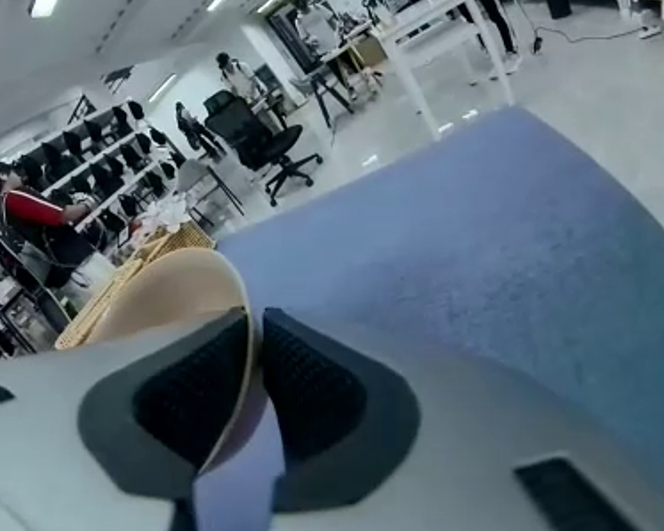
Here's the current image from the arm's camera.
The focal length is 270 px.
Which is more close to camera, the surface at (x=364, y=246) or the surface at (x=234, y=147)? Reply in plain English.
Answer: The surface at (x=364, y=246) is nearer.
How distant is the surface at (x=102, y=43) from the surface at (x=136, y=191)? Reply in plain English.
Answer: About 2.46 meters.
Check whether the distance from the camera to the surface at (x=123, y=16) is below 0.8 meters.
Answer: no
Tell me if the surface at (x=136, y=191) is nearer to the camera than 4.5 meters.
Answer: yes
